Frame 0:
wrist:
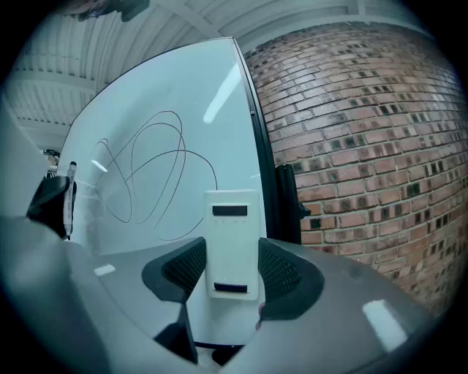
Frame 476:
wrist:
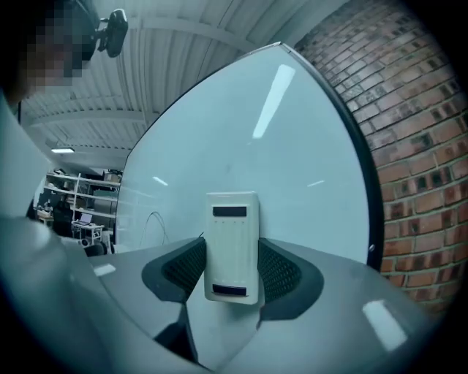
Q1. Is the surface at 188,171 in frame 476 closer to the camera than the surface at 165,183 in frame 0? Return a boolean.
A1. false

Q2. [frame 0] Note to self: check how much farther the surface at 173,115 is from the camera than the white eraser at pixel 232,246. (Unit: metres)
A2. 0.07

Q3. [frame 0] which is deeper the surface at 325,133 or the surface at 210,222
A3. surface at 325,133

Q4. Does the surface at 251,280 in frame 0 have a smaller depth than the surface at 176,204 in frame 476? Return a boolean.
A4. true

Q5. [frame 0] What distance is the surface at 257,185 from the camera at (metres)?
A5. 0.13

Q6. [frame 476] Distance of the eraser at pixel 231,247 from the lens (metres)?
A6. 0.09

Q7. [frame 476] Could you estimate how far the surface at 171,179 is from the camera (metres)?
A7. 0.22

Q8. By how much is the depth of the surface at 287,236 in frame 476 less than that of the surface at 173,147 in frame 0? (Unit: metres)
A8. 0.05

